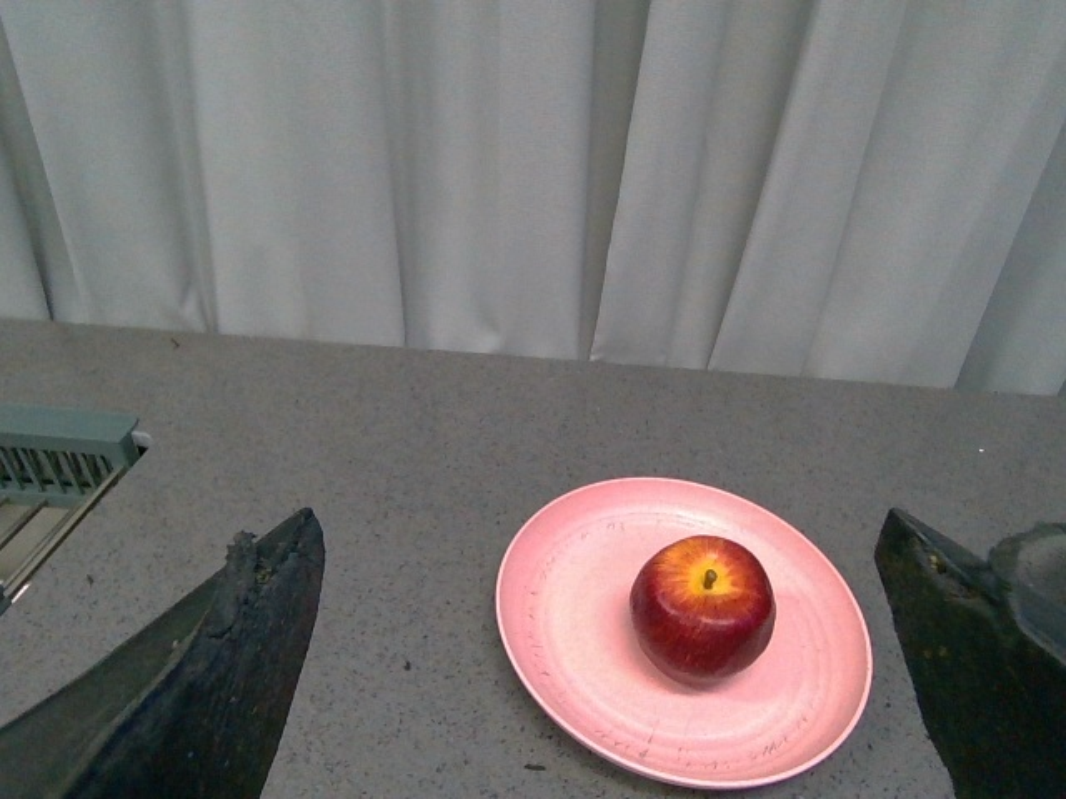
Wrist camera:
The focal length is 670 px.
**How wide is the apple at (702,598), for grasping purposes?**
8.1 cm

